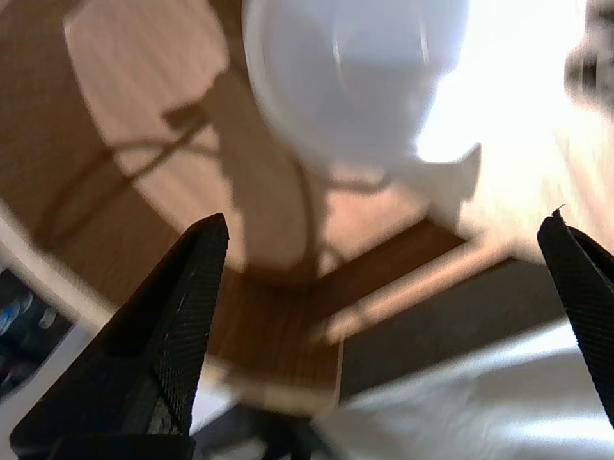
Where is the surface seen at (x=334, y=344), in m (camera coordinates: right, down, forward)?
(0.020, 0.082, 0.295)

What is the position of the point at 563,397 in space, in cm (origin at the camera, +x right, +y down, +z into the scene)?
(30.5, 19.9, 46.5)

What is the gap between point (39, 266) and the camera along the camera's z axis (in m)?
0.240

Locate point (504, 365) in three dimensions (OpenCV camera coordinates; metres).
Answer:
(0.267, 0.183, 0.537)

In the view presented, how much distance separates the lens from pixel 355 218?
32.0cm

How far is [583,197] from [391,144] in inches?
4.15

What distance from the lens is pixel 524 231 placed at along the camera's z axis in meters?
0.216

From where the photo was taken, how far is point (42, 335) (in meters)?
0.380

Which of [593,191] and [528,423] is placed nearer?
[593,191]

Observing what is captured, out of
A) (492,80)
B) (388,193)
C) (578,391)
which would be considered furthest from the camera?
(578,391)

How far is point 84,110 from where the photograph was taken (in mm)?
297

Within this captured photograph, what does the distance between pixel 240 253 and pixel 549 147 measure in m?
0.238

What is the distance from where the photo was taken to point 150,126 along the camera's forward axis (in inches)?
11.99

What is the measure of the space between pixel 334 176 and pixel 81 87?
18.5cm

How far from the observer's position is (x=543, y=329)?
1.798ft

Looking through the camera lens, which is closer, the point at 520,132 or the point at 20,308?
the point at 520,132

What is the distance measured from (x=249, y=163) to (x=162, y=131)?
65 millimetres

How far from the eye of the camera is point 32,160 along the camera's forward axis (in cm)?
25.1

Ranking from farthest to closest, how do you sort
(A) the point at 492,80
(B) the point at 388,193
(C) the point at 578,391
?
(C) the point at 578,391, (B) the point at 388,193, (A) the point at 492,80

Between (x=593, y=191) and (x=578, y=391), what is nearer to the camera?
(x=593, y=191)

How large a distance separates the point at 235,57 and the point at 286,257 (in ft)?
0.506

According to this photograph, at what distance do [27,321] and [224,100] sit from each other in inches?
10.14

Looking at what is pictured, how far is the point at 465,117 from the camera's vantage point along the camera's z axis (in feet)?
0.645
